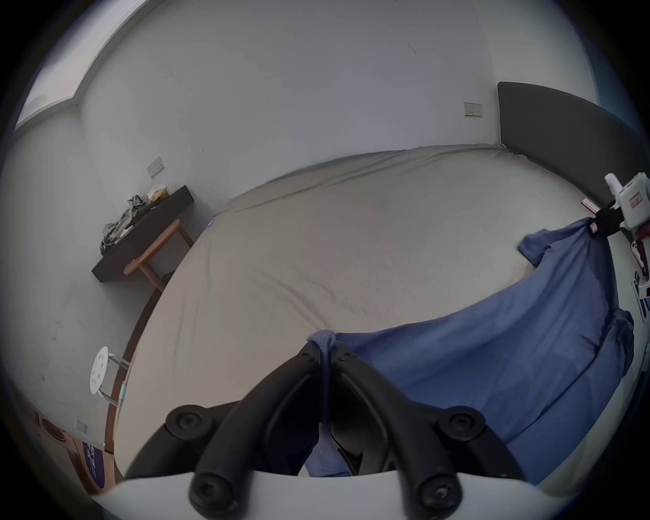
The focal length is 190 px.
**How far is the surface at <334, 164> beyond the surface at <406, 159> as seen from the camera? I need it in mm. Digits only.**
158

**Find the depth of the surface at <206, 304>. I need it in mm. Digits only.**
434

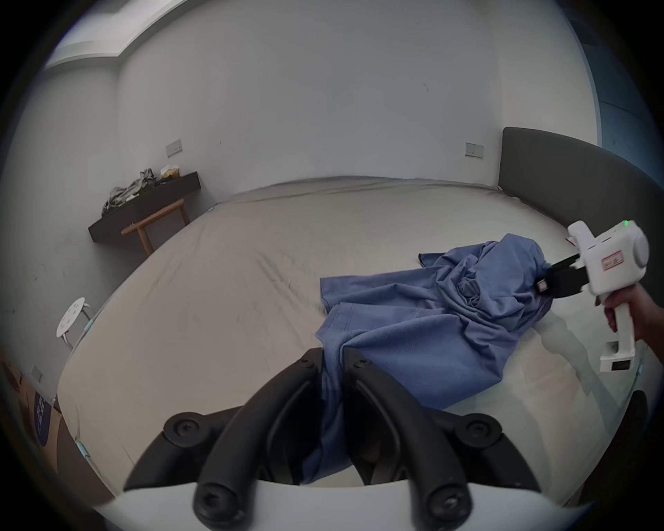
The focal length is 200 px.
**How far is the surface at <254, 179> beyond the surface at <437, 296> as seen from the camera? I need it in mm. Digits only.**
927

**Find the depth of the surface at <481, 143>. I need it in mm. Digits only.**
948

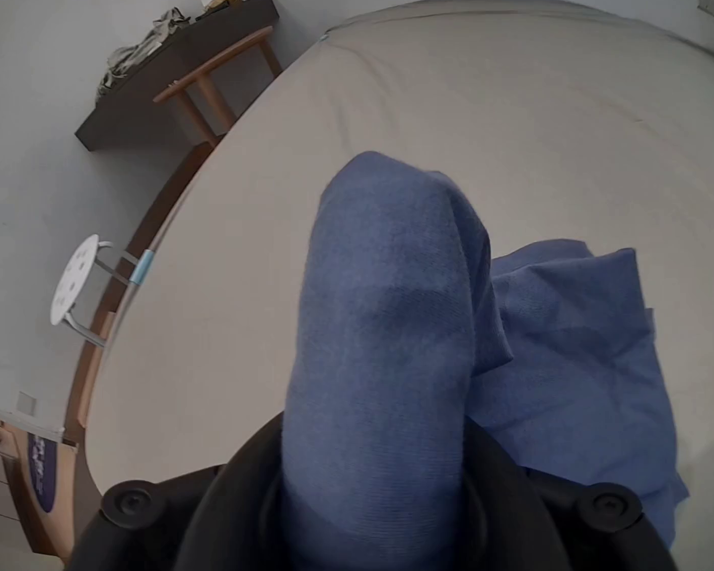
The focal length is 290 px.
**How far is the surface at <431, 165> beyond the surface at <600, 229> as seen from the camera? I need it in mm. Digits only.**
80

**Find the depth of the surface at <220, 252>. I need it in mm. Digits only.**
269

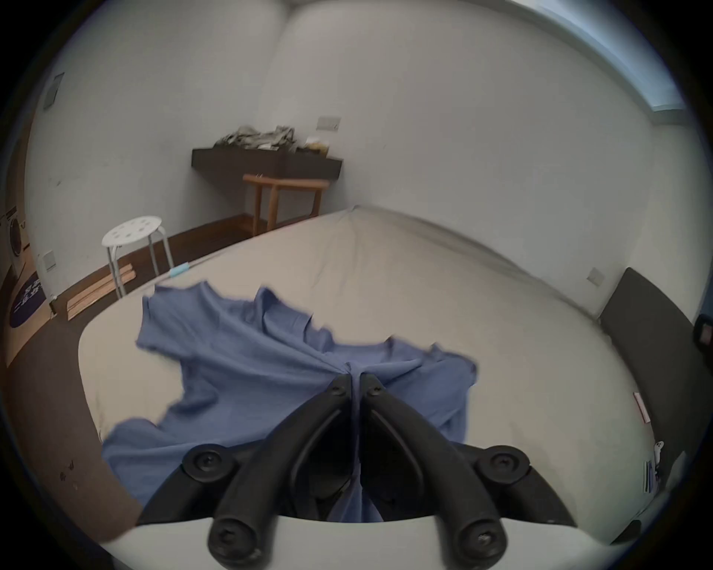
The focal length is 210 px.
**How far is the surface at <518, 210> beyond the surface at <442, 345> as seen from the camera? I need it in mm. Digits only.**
606

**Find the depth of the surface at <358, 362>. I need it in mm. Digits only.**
275

